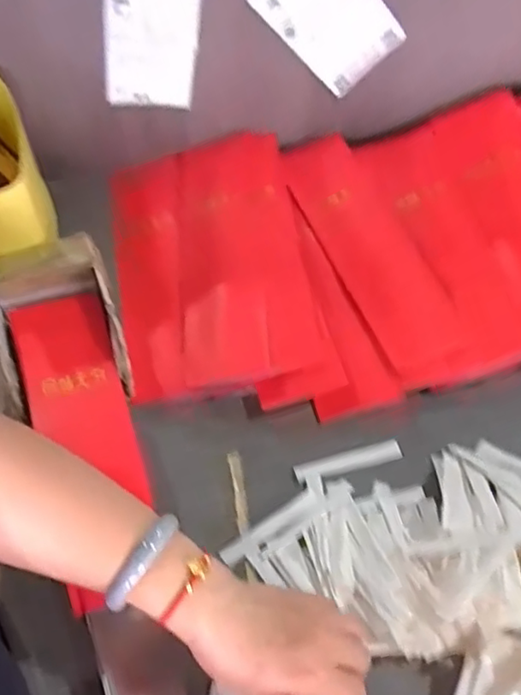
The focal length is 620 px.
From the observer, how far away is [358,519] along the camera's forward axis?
1.565ft

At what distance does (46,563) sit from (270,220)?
15.60 inches

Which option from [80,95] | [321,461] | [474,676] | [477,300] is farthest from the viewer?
[80,95]

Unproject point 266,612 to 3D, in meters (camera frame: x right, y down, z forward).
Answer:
(0.004, 0.164, 0.353)

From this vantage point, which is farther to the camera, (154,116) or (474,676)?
(154,116)

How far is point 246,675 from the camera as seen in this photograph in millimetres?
339

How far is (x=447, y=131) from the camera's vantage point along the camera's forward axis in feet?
2.204

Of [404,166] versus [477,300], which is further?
[404,166]

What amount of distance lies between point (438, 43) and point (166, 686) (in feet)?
2.624

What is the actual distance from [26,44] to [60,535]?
44.2 cm

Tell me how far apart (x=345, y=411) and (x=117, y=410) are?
194 millimetres

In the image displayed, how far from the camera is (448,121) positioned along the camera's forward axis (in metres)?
0.677

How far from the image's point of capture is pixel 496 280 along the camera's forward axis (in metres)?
0.581

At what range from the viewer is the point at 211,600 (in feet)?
1.121

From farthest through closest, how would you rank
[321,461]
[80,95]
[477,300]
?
[80,95]
[477,300]
[321,461]

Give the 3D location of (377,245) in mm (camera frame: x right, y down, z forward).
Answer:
(109, -85, 626)

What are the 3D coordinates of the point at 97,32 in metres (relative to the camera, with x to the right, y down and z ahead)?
(-0.137, -0.249, 0.584)

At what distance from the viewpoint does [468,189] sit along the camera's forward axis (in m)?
0.632

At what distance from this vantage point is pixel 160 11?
588 millimetres

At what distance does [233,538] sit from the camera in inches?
18.54

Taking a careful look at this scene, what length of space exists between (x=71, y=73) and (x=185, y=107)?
110 millimetres

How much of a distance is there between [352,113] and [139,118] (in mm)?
216

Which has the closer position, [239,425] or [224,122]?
[239,425]
